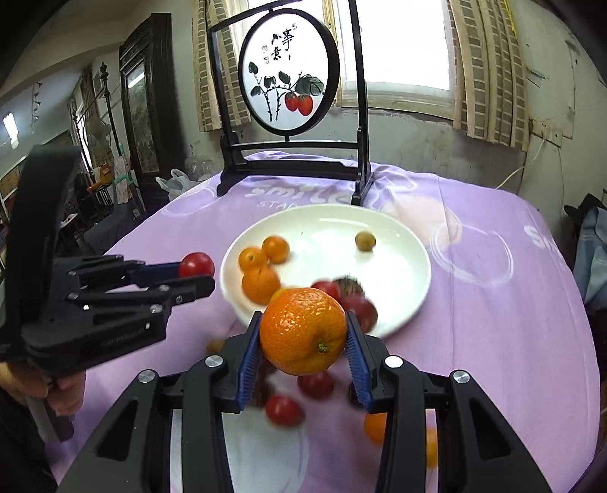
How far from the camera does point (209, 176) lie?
1.338 m

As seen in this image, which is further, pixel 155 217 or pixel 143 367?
pixel 155 217

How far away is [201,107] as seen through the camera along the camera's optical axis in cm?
97.9

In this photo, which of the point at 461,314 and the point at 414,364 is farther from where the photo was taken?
the point at 461,314

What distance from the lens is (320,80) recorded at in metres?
0.321

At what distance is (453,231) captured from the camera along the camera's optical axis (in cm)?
32.1

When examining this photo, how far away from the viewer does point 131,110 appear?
110.3cm

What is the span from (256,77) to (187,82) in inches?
45.85

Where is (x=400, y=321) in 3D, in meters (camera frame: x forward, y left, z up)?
(0.192, -0.086, -0.056)

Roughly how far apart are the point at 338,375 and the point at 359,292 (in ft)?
0.282

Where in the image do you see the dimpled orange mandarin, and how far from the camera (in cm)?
(303, 330), 9.5 cm

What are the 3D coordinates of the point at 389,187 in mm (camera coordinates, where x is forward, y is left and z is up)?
(463, -181, 152)

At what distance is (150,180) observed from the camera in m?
1.415

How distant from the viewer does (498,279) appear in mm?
237

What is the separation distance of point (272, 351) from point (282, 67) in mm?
495

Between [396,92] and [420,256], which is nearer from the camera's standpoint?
[420,256]

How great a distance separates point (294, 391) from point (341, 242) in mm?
219

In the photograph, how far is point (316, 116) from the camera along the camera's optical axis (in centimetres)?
37.5
